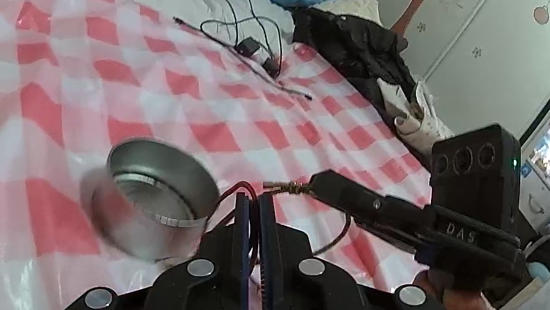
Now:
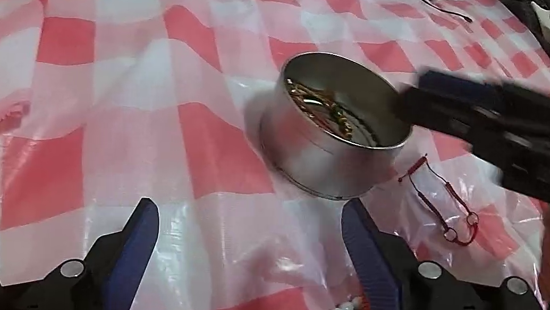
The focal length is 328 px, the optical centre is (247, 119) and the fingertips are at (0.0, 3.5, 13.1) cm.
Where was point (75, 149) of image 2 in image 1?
out of view
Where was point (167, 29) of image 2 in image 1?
[21, 106]
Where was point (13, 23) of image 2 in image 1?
out of view
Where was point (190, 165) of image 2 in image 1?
[34, 230]
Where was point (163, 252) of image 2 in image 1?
[17, 298]
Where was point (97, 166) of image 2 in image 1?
out of view
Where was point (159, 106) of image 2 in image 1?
[11, 179]
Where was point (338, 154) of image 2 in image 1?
[151, 227]
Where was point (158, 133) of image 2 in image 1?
[10, 201]
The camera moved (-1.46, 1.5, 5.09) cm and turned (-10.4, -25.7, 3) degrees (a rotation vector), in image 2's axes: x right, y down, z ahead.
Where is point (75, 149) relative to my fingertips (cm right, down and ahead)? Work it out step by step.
In image 1: out of view, so can't triangulate
Depth ~ 15.7 cm
Right of the camera ~ -9.2 cm
Down from the camera ~ 1.6 cm
Offset = (right, down, depth) - fingertips = (-9.2, 1.6, 15.7) - (0.0, 3.5, 13.1) = (-9.2, -1.9, 2.6) cm
Is that point where the fingertips would close? no
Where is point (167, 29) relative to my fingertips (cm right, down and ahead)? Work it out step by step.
In image 1: (21, 106)
Lens distortion: too large to triangulate
Depth ~ 22.5 cm
Right of the camera ~ -5.8 cm
Down from the camera ~ -6.5 cm
Offset = (right, down, depth) - fingertips = (-5.8, -6.5, 22.5) - (0.0, 3.5, 13.1) = (-5.8, -10.0, 9.4) cm
Is that point where the fingertips would close? no
